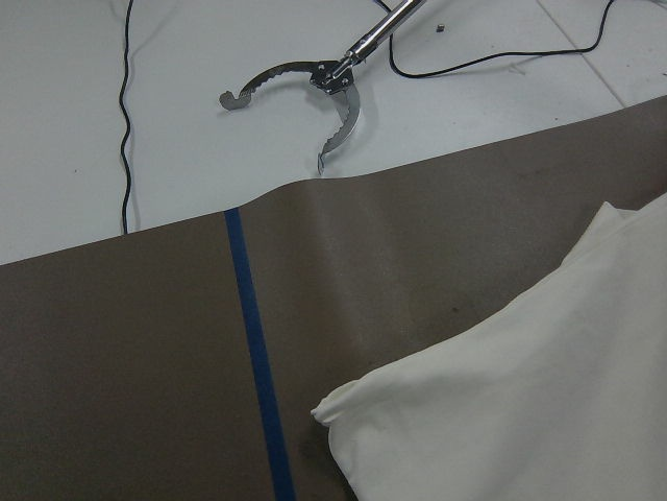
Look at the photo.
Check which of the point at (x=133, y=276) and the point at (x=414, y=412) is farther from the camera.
point at (x=133, y=276)
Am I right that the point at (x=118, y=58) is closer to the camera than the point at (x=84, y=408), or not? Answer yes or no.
no
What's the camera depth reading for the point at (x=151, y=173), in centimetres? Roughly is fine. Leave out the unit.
50
